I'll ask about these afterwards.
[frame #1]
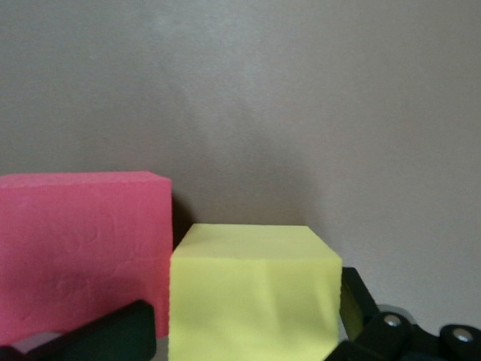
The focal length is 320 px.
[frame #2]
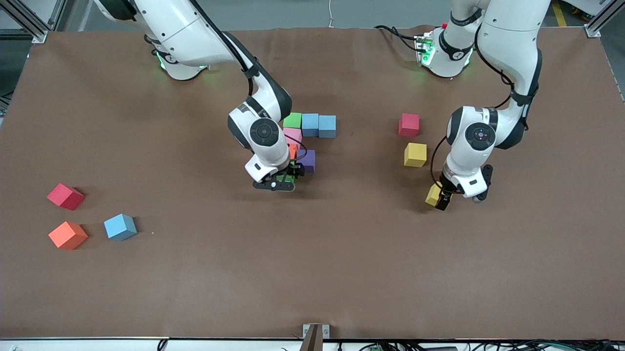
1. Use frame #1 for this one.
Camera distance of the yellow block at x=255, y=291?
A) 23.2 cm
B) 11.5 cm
B)
